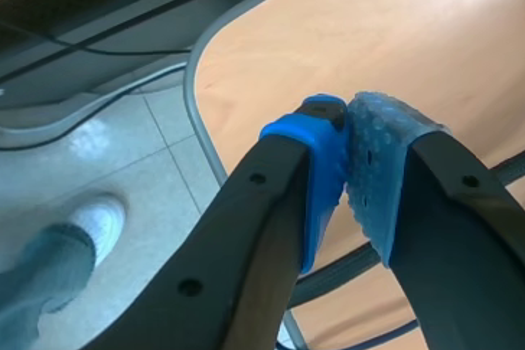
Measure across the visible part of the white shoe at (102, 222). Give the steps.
Physical size: about 9.2 cm
Opposite edges: (89, 202), (115, 243)
Apparent size = sqrt((115 - 89)^2 + (243 - 202)^2) = 49 px
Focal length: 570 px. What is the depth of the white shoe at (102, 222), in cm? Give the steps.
Distance from the camera = focal length * physical size / apparent size = 570 * 9.2 / 49 = 107.0 cm
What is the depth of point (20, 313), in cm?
80.3
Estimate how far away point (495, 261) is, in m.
0.08
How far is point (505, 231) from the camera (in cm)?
7.7
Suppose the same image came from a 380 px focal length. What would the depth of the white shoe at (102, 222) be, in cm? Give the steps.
Distance from the camera = focal length * physical size / apparent size = 380 * 9.2 / 49 = 71.3 cm
